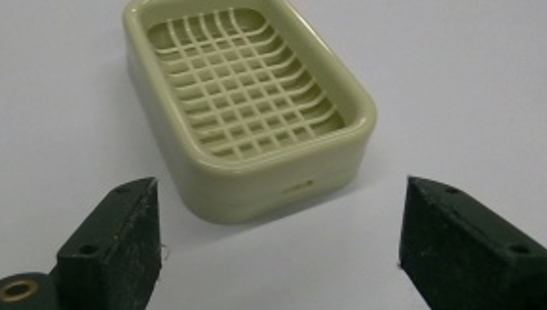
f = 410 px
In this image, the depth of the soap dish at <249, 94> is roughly 7.9 inches.
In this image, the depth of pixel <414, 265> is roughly 3.7 inches.
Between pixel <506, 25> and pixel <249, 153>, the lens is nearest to pixel <249, 153>.
